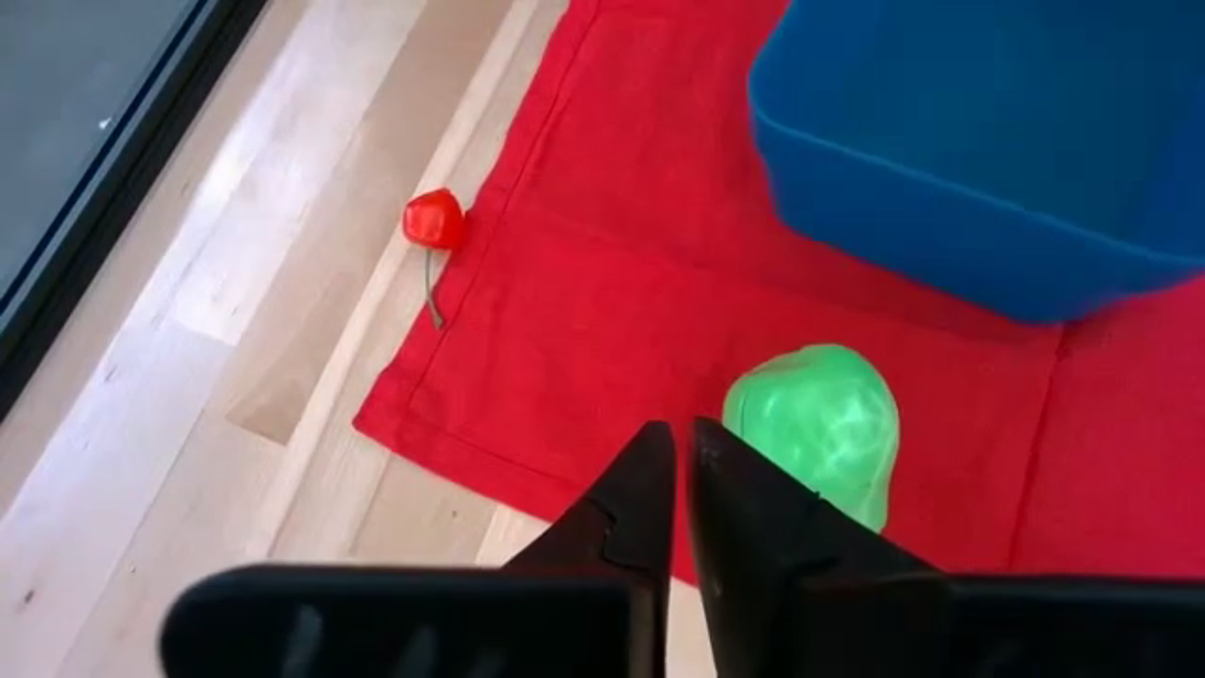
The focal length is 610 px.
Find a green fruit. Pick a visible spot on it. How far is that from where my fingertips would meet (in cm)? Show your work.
Where the fingertips would meet: at (664, 452), depth ≈ 11.0 cm
Green fruit: at (814, 424), depth ≈ 16.3 cm
Ahead = object depth − fingertip depth = 16.3 − 11.0 = 5.3 cm
Right of the fingertips ≈ 4.5 cm
Down from the fingertips ≈ 0.2 cm
Distance = √(ahead² + right² + down²) = √(5.3² + 4.5² + 0.2²) = 7.0 cm
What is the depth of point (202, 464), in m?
0.240
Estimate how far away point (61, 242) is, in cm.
27.8
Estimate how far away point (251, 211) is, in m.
0.280
